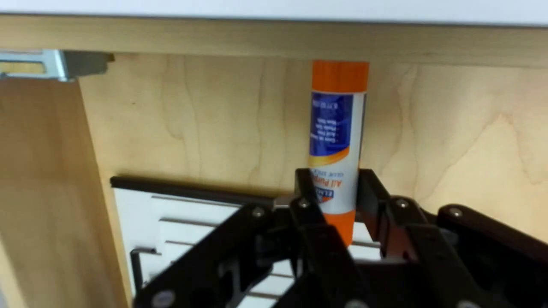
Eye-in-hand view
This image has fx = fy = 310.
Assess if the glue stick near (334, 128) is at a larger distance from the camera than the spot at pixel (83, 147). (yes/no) No.
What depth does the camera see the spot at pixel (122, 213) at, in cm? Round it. 25 cm.
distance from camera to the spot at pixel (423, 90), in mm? 190 mm.
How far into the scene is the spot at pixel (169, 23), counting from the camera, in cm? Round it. 11 cm.
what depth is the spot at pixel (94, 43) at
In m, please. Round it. 0.12 m.
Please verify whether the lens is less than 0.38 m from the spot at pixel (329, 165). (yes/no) Yes.
